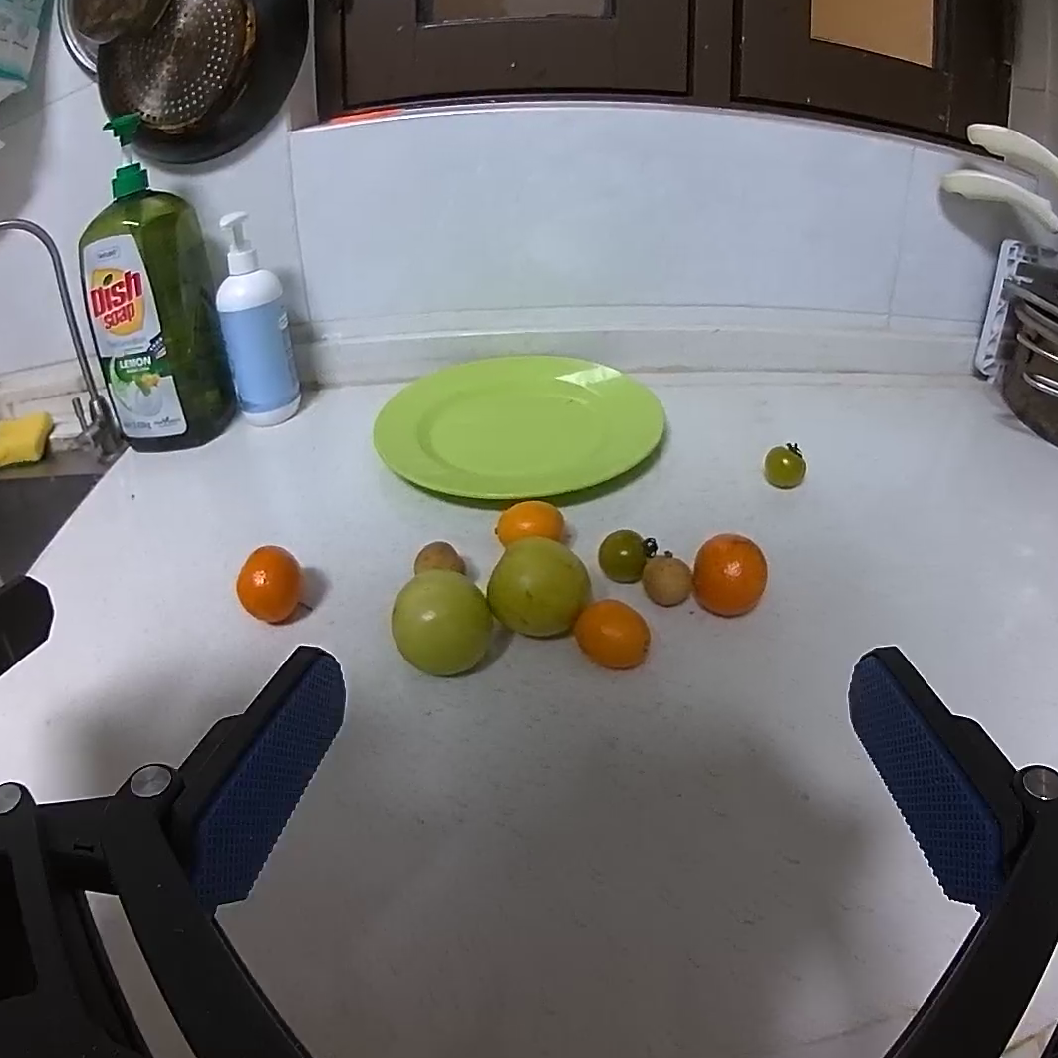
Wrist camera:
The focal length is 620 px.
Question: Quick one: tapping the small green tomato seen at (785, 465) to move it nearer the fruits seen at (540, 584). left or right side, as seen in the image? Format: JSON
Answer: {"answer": "right"}

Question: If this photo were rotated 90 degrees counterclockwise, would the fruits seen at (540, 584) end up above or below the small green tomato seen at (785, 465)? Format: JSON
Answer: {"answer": "below"}

